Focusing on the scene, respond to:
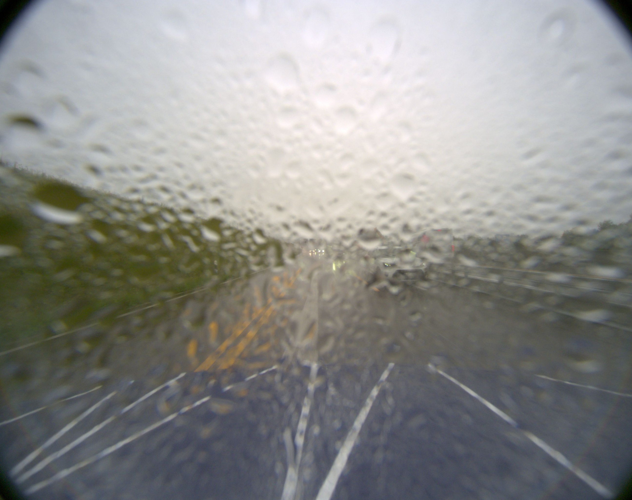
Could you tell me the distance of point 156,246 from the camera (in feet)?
49.6

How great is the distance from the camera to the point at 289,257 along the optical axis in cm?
4063

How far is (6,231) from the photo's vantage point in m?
8.61

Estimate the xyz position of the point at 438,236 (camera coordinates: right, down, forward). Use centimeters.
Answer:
(916, -119, 1672)

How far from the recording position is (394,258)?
1028 cm

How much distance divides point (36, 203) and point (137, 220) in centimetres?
652

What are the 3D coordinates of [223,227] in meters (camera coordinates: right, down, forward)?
(-16.45, -4.43, 38.80)

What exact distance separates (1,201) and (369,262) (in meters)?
16.7

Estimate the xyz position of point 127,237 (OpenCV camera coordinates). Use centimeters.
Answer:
(-1176, -91, 1374)

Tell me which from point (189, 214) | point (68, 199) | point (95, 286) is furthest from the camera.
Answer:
point (189, 214)

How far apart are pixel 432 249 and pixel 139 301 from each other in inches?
717

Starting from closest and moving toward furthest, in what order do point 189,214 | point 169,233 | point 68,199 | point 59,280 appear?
point 59,280 → point 68,199 → point 169,233 → point 189,214

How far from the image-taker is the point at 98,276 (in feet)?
30.0

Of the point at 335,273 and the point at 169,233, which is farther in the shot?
the point at 169,233

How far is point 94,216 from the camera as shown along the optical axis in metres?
13.7

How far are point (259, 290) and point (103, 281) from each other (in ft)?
21.4

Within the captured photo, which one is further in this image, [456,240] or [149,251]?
[456,240]

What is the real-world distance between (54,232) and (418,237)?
908 inches

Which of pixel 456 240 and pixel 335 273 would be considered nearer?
pixel 335 273

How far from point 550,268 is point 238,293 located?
16.6 m

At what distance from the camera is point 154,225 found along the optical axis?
1861 cm

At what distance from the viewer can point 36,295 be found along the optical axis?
706cm

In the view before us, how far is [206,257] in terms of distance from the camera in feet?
62.4
